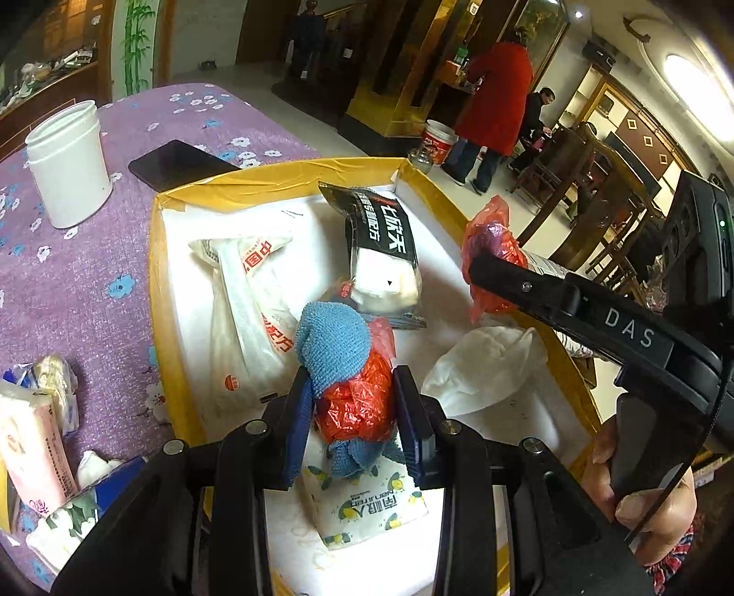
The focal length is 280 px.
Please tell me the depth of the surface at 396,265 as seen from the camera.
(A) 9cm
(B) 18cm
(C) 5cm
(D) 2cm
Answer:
B
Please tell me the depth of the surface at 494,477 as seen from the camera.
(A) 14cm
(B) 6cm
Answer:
B
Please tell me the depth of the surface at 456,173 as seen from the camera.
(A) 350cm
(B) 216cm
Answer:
B
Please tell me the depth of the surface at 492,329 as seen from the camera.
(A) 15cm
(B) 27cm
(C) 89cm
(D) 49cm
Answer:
A
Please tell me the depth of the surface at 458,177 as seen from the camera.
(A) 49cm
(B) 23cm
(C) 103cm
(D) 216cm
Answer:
D
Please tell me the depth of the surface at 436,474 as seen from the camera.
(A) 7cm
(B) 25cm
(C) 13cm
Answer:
A
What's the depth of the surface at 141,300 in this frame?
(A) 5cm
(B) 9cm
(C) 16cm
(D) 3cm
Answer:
C
